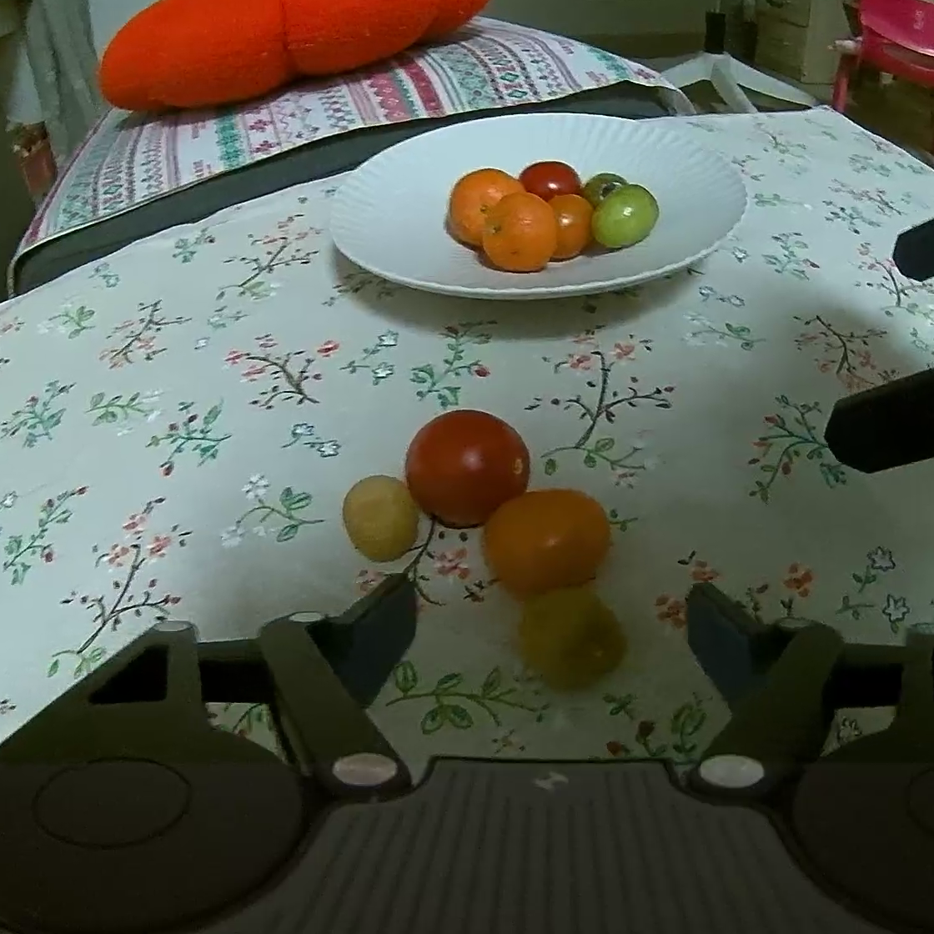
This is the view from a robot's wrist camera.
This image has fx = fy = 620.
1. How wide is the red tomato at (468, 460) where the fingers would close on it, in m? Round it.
Approximately 0.04 meters.
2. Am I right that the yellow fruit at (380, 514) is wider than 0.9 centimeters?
Yes
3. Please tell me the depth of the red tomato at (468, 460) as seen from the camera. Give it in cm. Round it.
19 centimeters, roughly.
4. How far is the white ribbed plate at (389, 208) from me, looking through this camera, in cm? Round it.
Maybe 31 centimeters.
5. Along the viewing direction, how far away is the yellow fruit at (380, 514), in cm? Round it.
It's 19 centimeters away.
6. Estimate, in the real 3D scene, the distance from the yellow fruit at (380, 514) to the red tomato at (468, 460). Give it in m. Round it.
Straight line: 0.03 meters.
